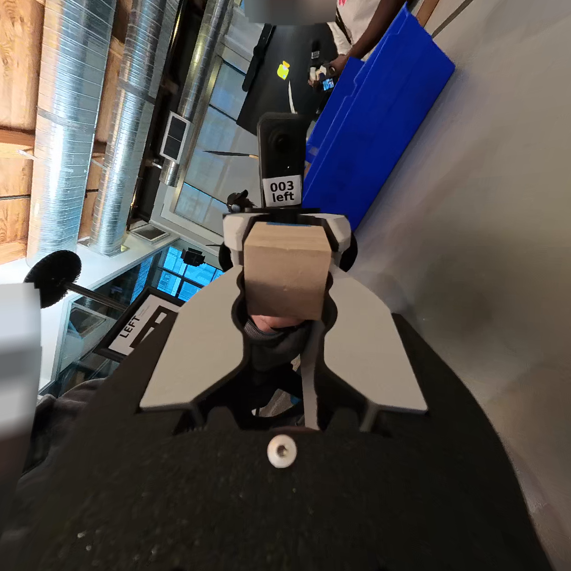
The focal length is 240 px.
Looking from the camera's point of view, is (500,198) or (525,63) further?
(525,63)

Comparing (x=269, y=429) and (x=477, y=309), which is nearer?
(x=477, y=309)

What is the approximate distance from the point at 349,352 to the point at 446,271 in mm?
154

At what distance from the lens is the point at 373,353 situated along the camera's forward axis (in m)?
0.08

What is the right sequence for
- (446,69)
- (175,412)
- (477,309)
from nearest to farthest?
(175,412) → (477,309) → (446,69)

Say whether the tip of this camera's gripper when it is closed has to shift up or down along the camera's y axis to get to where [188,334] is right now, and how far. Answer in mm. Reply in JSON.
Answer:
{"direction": "down", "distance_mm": 26}

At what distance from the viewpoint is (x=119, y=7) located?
2.63 meters

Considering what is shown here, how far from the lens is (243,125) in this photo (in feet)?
11.49

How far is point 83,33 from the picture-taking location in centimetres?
194.5

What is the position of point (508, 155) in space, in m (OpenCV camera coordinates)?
(0.167, -0.098, 0.180)

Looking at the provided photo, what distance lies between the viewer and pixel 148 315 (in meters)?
0.75

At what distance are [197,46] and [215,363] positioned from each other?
5.14m

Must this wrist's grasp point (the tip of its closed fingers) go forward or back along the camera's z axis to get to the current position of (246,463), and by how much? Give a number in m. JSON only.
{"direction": "back", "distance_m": 0.096}

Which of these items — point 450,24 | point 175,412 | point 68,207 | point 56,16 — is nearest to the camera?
point 175,412

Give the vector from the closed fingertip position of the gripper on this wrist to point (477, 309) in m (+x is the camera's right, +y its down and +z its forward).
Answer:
(0.120, 0.024, 0.005)

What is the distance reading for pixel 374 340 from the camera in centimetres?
8.1

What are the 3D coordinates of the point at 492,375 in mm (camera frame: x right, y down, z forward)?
(108, 47, 125)

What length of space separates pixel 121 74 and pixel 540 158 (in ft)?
12.63

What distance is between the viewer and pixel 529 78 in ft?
0.64

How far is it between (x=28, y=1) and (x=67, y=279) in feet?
8.27

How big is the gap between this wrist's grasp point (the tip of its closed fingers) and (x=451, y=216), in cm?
16.6

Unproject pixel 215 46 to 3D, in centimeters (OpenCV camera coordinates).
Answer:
(-105.2, -361.0, 361.5)

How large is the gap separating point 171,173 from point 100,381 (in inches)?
187.94

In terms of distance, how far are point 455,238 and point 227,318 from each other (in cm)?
19.4

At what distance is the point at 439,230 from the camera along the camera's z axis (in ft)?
0.70

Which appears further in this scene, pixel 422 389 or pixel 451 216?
pixel 451 216

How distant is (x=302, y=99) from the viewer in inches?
130.61
